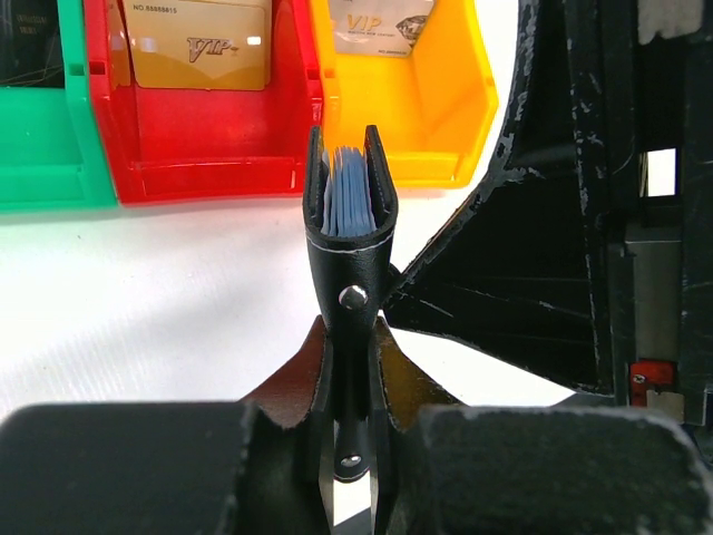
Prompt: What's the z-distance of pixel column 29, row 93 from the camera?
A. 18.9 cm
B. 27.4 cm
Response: B.

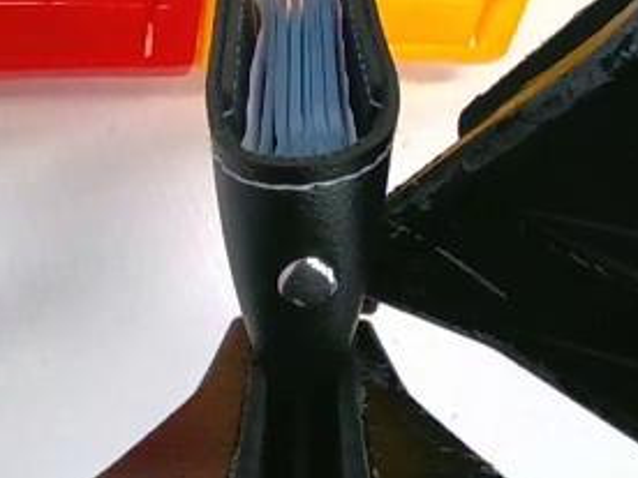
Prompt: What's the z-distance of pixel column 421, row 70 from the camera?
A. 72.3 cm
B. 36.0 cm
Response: B.

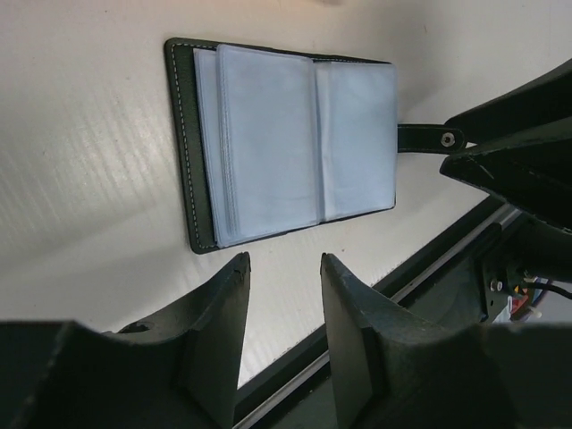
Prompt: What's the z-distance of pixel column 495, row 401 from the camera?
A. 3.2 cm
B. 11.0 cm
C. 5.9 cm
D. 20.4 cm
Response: A.

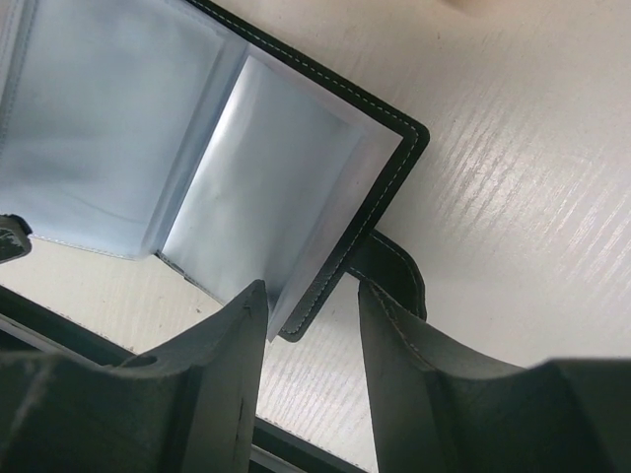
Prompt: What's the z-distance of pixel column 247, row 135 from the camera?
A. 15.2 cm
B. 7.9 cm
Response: A.

